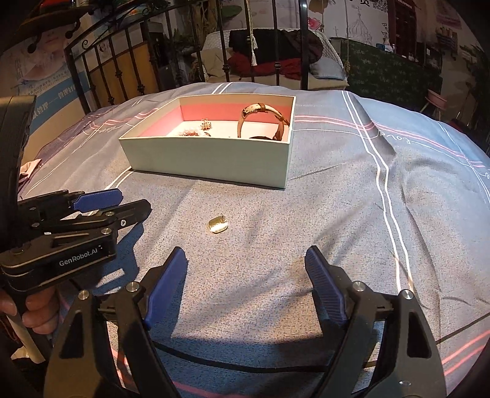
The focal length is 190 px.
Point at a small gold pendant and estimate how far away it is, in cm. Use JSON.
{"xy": [218, 224], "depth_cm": 14.7}
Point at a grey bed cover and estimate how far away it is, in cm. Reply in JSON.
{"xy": [386, 188], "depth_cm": 16.3}
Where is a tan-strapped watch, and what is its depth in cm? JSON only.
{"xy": [256, 108], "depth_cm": 18.4}
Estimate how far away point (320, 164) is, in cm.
18.9
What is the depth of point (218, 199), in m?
0.167
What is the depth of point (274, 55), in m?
1.115
